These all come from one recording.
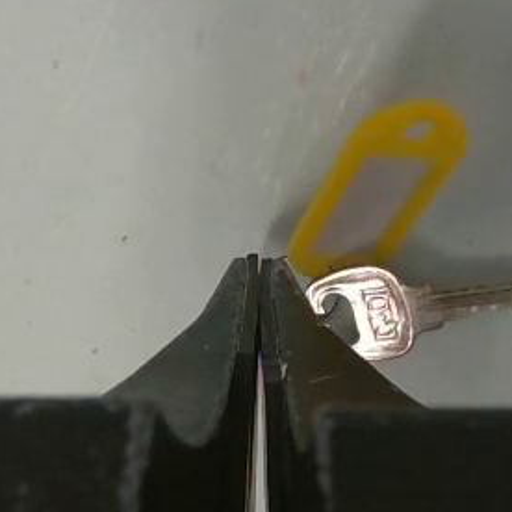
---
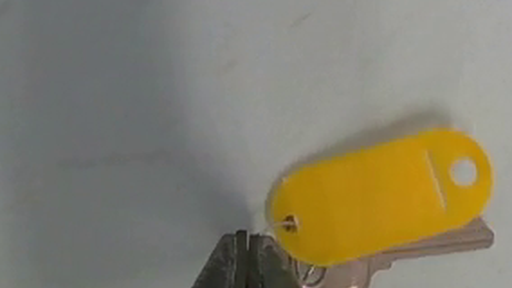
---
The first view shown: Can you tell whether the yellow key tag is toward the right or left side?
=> Right
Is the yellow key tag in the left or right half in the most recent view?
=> Right
